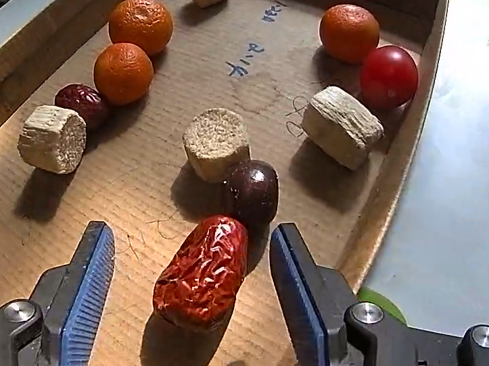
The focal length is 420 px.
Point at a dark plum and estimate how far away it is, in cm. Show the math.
Pixel: (250, 187)
Edges: (250, 160), (250, 229)
Size in pixels = 229 - 160 = 69 px
Actual size ≈ 2.6 cm
Distance = focal length * actual size / size in pixels = 420 * 2.6 / 69 = 15.8 cm
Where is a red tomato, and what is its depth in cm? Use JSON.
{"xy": [390, 75], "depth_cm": 17.7}
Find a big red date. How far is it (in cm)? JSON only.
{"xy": [203, 272], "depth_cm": 13.3}
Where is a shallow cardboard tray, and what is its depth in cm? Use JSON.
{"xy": [286, 108], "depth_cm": 20.0}
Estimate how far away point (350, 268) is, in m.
0.128
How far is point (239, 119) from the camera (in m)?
0.172
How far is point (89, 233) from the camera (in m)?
0.110
